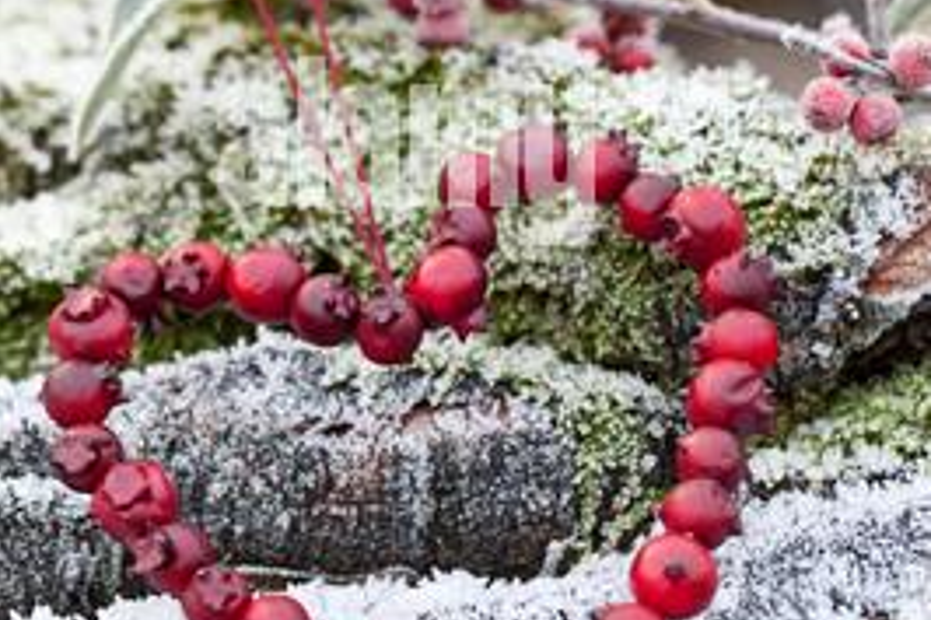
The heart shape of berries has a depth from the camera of 50.0 cm.
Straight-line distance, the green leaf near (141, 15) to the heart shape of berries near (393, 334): 7.1 cm.
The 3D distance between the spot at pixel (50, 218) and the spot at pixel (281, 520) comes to 7.6 cm.
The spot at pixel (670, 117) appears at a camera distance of 52.7 cm.
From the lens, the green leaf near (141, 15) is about 53.4 cm away.
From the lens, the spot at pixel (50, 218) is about 55.0 cm away.
